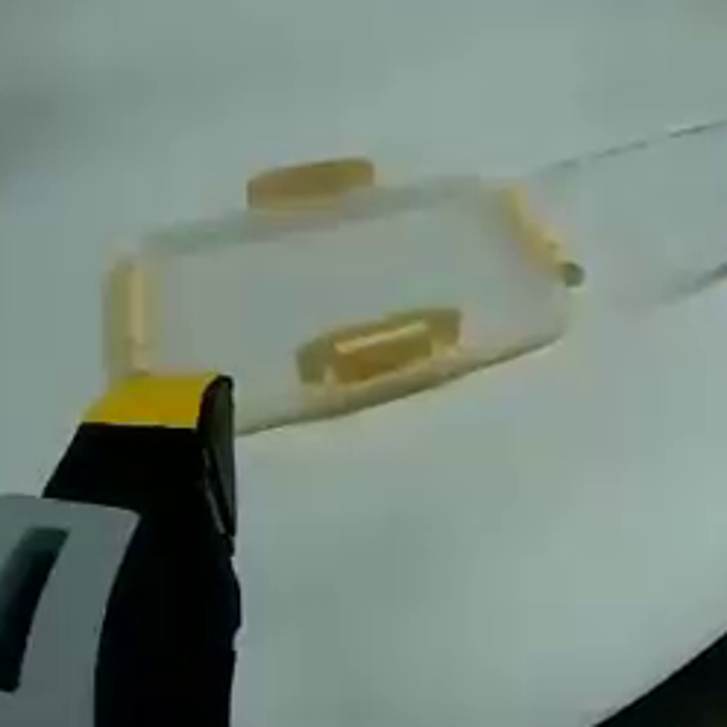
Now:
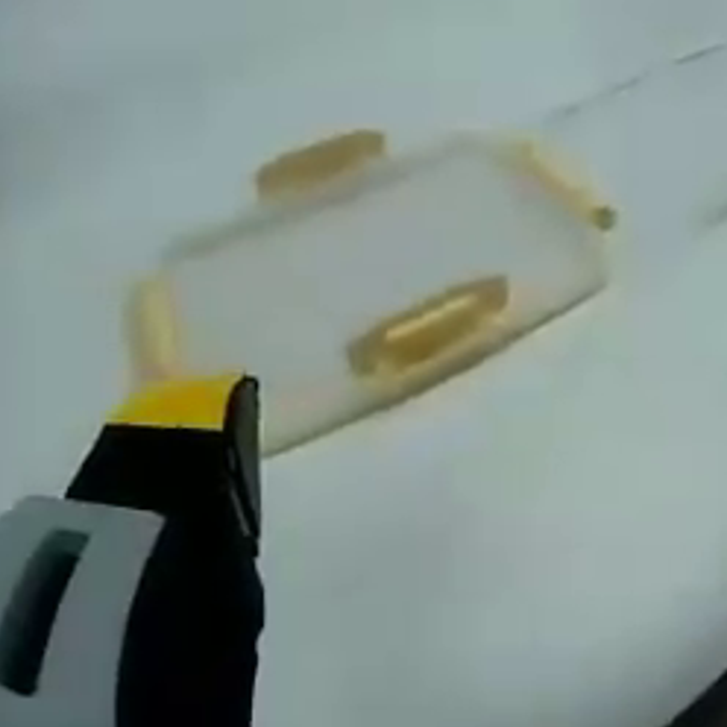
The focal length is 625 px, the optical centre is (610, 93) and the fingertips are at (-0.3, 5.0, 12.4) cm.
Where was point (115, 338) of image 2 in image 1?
[95, 305]
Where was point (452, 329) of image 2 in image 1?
[402, 353]
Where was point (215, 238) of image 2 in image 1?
[200, 239]
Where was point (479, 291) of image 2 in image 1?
[430, 321]
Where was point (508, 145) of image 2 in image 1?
[493, 192]
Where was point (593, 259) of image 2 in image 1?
[555, 310]
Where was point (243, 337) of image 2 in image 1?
[211, 331]
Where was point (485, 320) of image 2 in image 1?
[437, 350]
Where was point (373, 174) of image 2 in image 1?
[358, 201]
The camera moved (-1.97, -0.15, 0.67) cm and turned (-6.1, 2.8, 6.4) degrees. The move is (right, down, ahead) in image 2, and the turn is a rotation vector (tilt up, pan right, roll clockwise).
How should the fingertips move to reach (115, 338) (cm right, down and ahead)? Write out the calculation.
In image 1: (95, 305)
Lens distortion: too large to triangulate
Depth ≈ 17.2 cm
Right of the camera ≈ -19.3 cm
Down from the camera ≈ 9.6 cm
From the fingertips = (right, down, depth) - fingertips = (-19.3, 9.6, 17.2) - (-0.3, 5.0, 12.4) = (-19.0, 4.6, 4.8) cm
Is that point where the fingertips would close? no
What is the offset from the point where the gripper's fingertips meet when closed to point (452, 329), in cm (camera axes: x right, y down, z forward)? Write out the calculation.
In image 1: (402, 353)
Lens distortion: too large to triangulate
Depth ≈ 19.0 cm
Right of the camera ≈ -5.2 cm
Down from the camera ≈ 7.8 cm
From the fingertips = (right, down, depth) - fingertips = (-5.2, 7.8, 19.0) - (-0.3, 5.0, 12.4) = (-4.9, 2.8, 6.6) cm
Is that point where the fingertips would close? no
